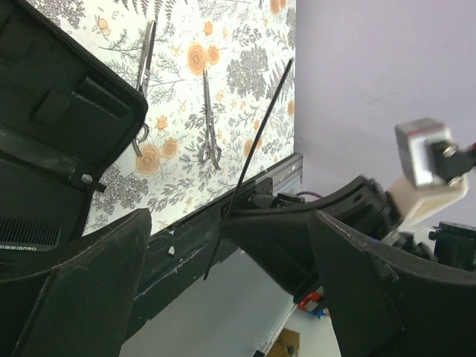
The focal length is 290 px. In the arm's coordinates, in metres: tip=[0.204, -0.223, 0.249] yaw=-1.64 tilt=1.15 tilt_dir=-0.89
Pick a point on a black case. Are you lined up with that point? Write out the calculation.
Black case: at (71, 115)
Going straight down, the gripper lands at: (26, 174)
Error right in the picture: about 0.037 m
Error up in the picture: about 0.053 m
Picture right, in the arm's axes = (cos(yaw), sin(yaw)) = (cos(-1.64), sin(-1.64)) = (-0.069, -0.998)
Picture up, in the arm's axes = (-sin(yaw), cos(yaw)) = (0.998, -0.069)
Move = error right * picture right + error up * picture up = 0.037 * (-0.069, -0.998) + 0.053 * (0.998, -0.069) = (0.050, -0.041) m
Goal = tip + move = (0.204, -0.223) + (0.050, -0.041) = (0.254, -0.264) m
Length of the move = sqrt(0.050^2 + (-0.041)^2) = 0.065 m
Lined up (within 0.02 m)? 0.065 >= 0.02, so no
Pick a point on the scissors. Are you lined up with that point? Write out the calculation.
Scissors: at (209, 150)
Going straight down, the gripper lands at: (26, 174)
Error right in the picture: about 0.278 m
Error up in the picture: about -0.002 m
Picture right, in the arm's axes = (cos(yaw), sin(yaw)) = (cos(-1.64), sin(-1.64)) = (-0.069, -0.998)
Picture up, in the arm's axes = (-sin(yaw), cos(yaw)) = (0.998, -0.069)
Move = error right * picture right + error up * picture up = 0.278 * (-0.069, -0.998) + (-0.002) * (0.998, -0.069) = (-0.021, -0.277) m
Goal = tip + move = (0.204, -0.223) + (-0.021, -0.277) = (0.183, -0.500) m
Length of the move = sqrt((-0.021)^2 + (-0.277)^2) = 0.278 m
Lined up (within 0.02 m)? 0.278 >= 0.02, so no
